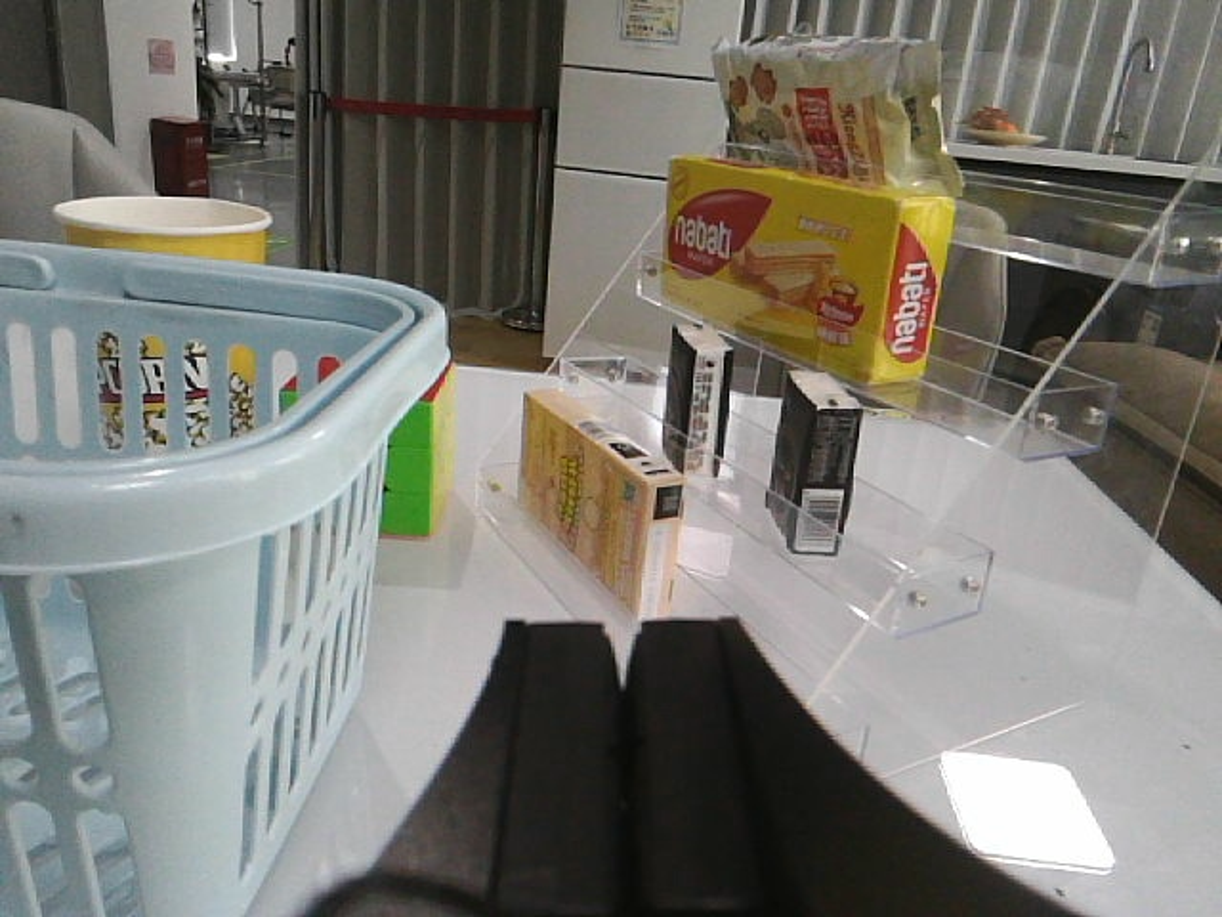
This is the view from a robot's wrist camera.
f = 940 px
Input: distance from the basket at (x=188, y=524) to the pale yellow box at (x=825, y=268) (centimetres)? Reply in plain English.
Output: The estimated distance from the pale yellow box at (x=825, y=268) to the basket at (x=188, y=524) is 35.2 cm.
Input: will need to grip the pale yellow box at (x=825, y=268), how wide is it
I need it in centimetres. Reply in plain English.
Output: A grasp on the pale yellow box at (x=825, y=268) requires a jaw opening of about 9.2 cm.
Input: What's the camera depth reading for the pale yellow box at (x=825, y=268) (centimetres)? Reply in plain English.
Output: The camera is separated from the pale yellow box at (x=825, y=268) by 47.5 cm.
